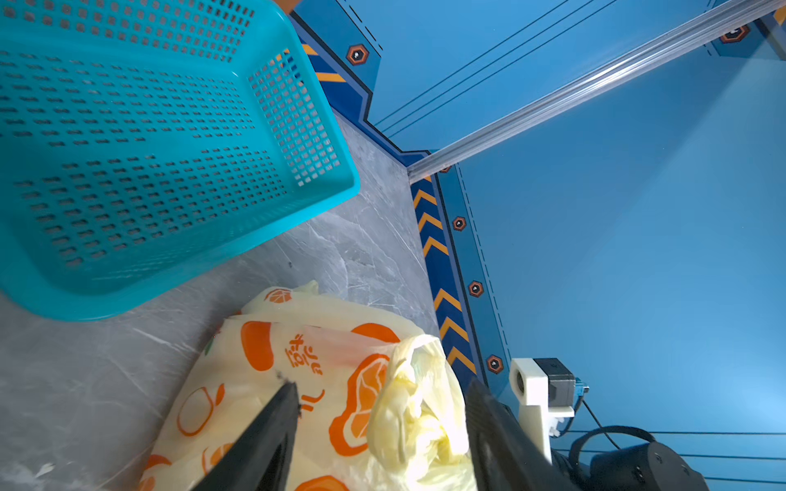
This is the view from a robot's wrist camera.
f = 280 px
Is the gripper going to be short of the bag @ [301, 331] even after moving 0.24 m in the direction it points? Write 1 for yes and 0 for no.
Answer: 0
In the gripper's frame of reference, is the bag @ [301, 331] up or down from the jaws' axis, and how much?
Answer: 0.073 m down
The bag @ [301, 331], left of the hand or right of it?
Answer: left
